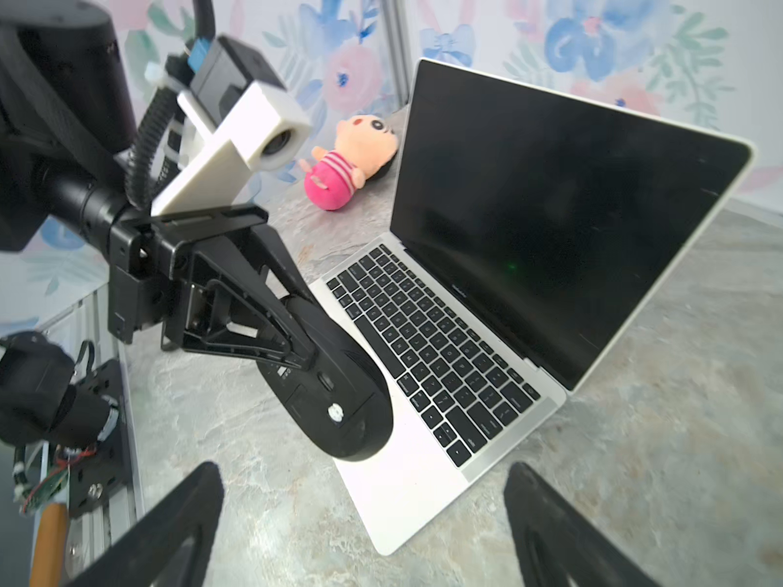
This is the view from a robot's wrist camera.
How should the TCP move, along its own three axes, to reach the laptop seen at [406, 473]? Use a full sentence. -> In gripper coordinates, the offset from the fingertips to the laptop seen at [406, 473] is 3.5 centimeters to the right, 19.0 centimeters down and 14.3 centimeters forward.
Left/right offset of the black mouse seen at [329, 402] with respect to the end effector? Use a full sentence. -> The TCP must translate sideways to align with the black mouse seen at [329, 402], by 2.2 centimeters to the left.
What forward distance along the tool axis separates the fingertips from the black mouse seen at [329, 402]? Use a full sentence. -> The remaining forward travel before the fingers are even with the black mouse seen at [329, 402] is 7.2 centimeters.
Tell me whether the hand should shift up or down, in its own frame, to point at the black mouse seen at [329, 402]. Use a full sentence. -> To aim directly at the black mouse seen at [329, 402], the end effector must shift, in its own frame, down.
